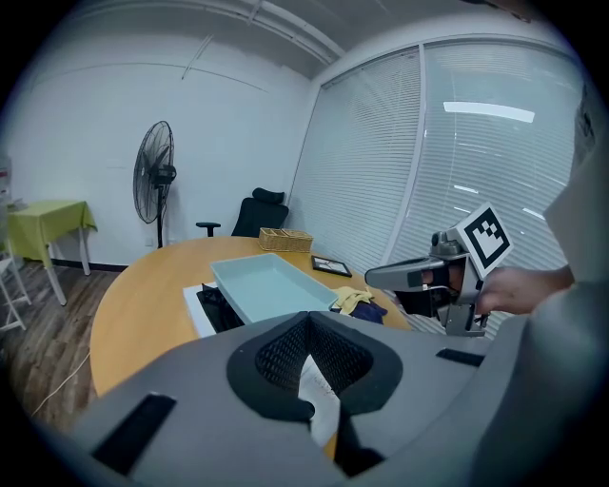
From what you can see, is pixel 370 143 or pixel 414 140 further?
pixel 370 143

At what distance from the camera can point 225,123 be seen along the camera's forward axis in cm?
98.6

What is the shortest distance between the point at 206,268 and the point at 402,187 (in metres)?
0.885

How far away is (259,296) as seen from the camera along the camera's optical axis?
24.2cm

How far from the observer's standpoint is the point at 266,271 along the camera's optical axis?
0.321 metres

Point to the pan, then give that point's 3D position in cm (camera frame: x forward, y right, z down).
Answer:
(272, 284), at (28.3, -6.7, 8.8)

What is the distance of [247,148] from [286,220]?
2.637 ft

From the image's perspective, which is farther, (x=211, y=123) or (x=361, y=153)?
(x=211, y=123)

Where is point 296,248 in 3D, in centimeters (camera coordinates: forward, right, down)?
(81.7, -5.1, 4.0)

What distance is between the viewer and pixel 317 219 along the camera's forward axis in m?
1.081

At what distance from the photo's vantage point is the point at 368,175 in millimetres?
736

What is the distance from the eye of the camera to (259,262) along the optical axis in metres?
0.311

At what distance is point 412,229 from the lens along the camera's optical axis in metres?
0.554

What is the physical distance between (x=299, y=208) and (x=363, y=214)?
65.3 cm

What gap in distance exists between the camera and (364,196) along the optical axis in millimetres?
759

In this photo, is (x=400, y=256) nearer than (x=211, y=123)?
Yes

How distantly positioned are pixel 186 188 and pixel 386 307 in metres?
1.652

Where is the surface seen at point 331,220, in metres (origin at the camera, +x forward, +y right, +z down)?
(0.963, 0.179, -0.147)
